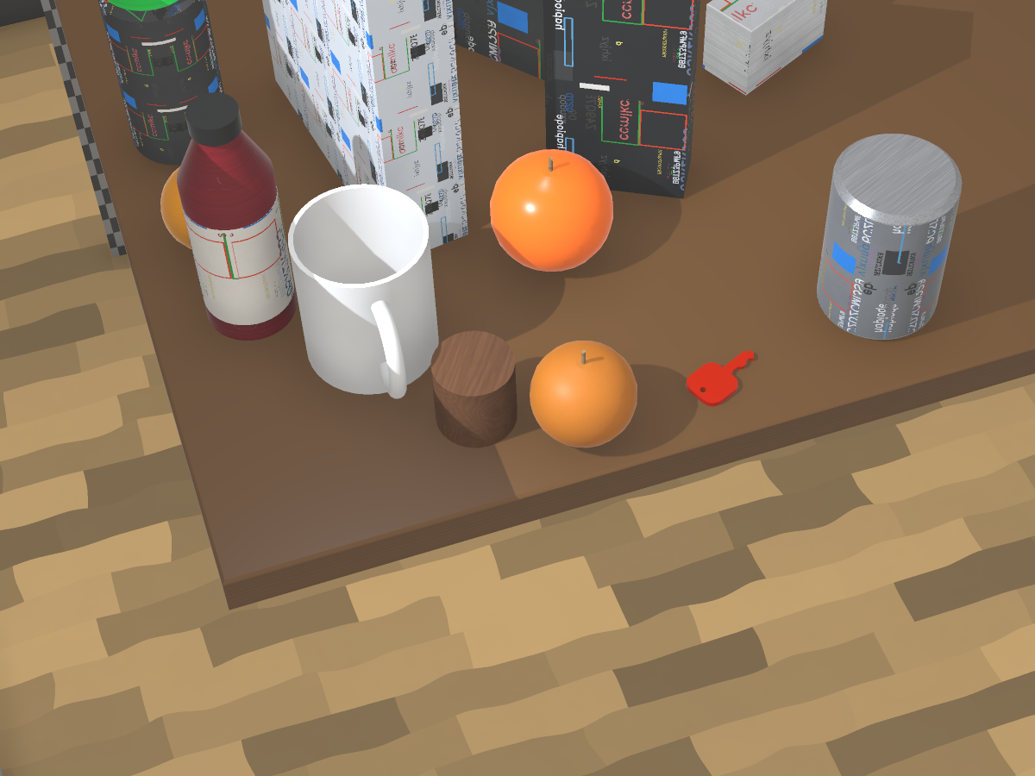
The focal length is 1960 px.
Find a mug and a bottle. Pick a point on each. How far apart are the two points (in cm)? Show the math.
Mug: pixel (367, 316), depth ~ 112.6 cm
Bottle: pixel (235, 223), depth ~ 113.0 cm
Gap in the image plane ~ 9.4 cm
Depth gap = 113.0 - 112.6 = 0.4 cm
Straight-line distance = sqrt(gap in the image plane**2 + depth gap**2) = sqrt(9.4**2 + 0.4**2) = 9.4 cm
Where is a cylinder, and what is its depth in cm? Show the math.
Location: (474, 389)
Edge pixels: (470, 331), (478, 447)
Size in pixels = sqrt((478 - 470)**2 + (447 - 331)**2) = 116 px
Actual size ~ 6.8 cm
Depth = focal length * actual size / size in pixels = 1960 * 6.8 / 116 = 114.9 cm
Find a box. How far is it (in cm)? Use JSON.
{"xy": [758, 37], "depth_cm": 130.0}
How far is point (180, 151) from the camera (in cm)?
129.0
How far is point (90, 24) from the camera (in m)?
1.398
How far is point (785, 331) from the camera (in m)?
1.205
